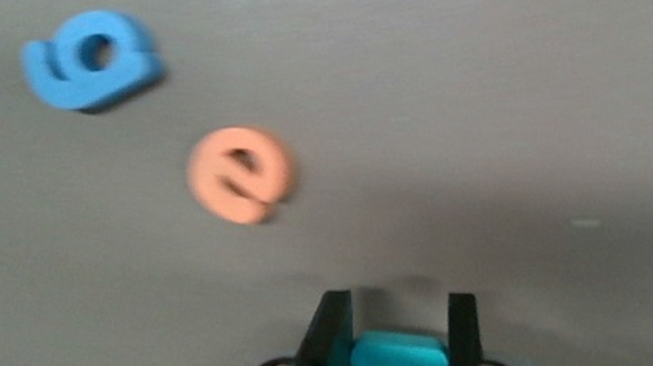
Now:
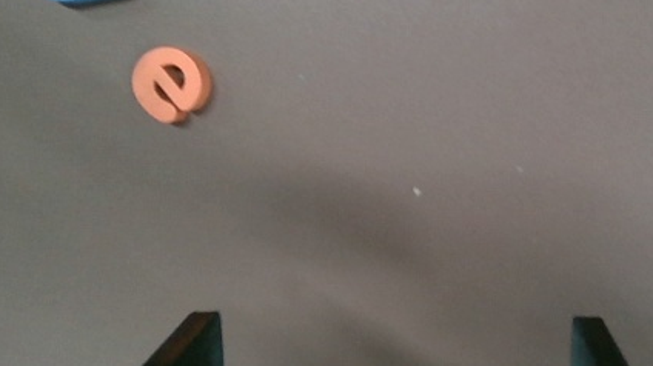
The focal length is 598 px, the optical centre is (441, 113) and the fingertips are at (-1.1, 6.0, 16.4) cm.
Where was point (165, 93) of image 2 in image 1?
[238, 187]
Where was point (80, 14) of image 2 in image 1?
[106, 118]
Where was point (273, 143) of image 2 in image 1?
[388, 212]
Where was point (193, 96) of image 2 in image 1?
[273, 180]
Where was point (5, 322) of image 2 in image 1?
out of view
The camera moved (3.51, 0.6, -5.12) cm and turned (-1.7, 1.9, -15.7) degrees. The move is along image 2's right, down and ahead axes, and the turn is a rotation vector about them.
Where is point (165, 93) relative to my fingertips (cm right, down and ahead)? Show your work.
Match in image 1: (238, 187)
Lens distortion: small
With the camera's turn undone = (238, 187) rotated by (1.7, -1.9, 15.7) degrees = (206, 109)
Shift in x = 206 - 165 = 41 px
Pixels from centre = 206 - 441 = -235 px
Depth = (focal length · move right - pixels from centre · move ahead) / shift = (598 · 3.51 - (-235) · (-5.12)) / 41 = (2098.98 - 1203.2) / 41 = 895.78 / 41 = 21.8 cm
Right of the camera = (x - centre x) · depth / focal length = (165 - 441) · 21.8 / 598 = -10.1 cm
Down from the camera = (y - centre y) · depth / focal length = (93 - 113) · 21.8 / 598 = -0.7 cm
From the fingertips = (right, down, depth) - fingertips = (-10.1, -0.7, 21.8) - (-1.1, 6.0, 16.4) = (-9.0, -6.7, 5.4) cm
Between the fingers? no
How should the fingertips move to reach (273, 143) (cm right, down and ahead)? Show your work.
Match in image 1: (388, 212)
Lens distortion: small
With the camera's turn undone = (388, 212) rotated by (1.7, -1.9, 15.7) degrees = (346, 174)
Shift in x = 346 - 273 = 73 px
Pixels from centre = 346 - 441 = -95 px
Depth = (focal length · move right - pixels from centre · move ahead) / shift = (598 · 3.51 - (-95) · (-5.12)) / 73 = (2098.98 - 486.4) / 73 = 1612.58 / 73 = 22.1 cm
Right of the camera = (x - centre x) · depth / focal length = (273 - 441) · 22.1 / 598 = -6.2 cm
Down from the camera = (y - centre y) · depth / focal length = (143 - 113) · 22.1 / 598 = 1.1 cm
From the fingertips = (right, down, depth) - fingertips = (-6.2, 1.1, 22.1) - (-1.1, 6.0, 16.4) = (-5.1, -4.9, 5.7) cm
Between the fingers? no
